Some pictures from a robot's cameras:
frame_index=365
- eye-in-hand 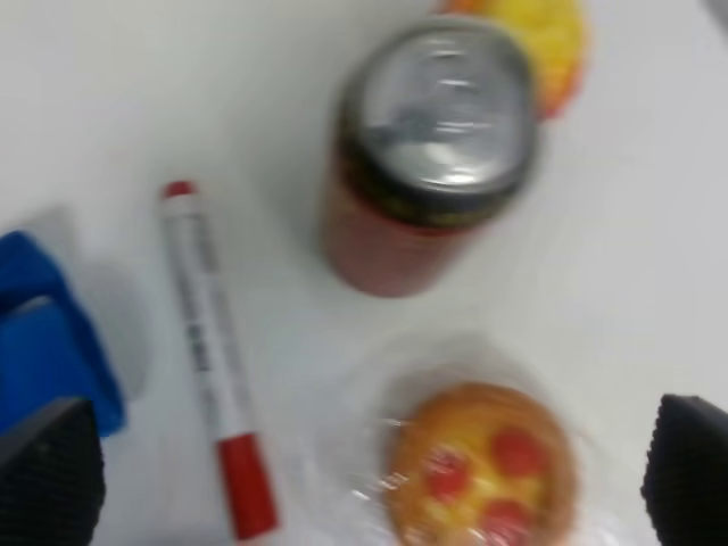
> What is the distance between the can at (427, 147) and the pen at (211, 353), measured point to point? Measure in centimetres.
12.6 cm
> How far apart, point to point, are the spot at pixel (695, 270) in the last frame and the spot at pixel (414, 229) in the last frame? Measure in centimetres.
17.3 cm
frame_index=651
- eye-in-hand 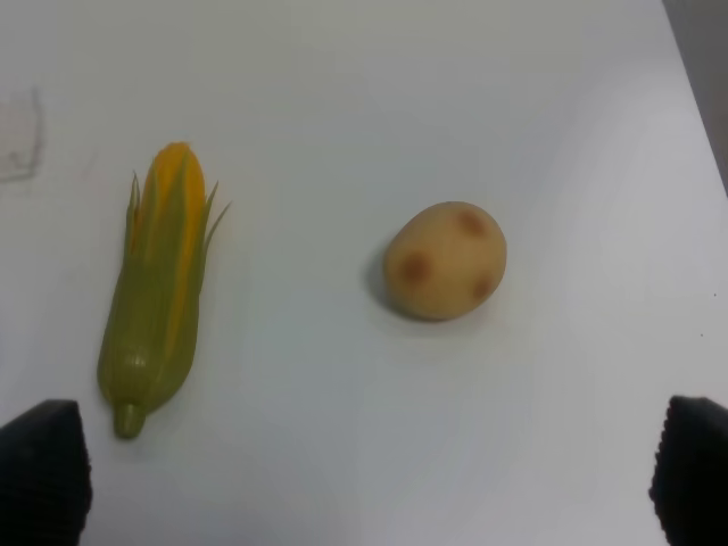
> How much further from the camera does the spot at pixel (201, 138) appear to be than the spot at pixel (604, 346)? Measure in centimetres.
9.6 cm
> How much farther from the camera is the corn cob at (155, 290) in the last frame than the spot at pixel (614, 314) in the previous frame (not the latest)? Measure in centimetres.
8.0 cm
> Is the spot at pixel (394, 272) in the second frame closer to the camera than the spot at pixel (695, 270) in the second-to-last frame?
no
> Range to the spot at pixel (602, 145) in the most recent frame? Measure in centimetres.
50.3 cm
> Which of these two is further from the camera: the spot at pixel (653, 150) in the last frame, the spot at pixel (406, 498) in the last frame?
the spot at pixel (653, 150) in the last frame
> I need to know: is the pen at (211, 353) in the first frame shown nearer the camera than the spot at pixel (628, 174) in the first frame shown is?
yes
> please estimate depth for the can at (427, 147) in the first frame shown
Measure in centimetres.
18.5 cm
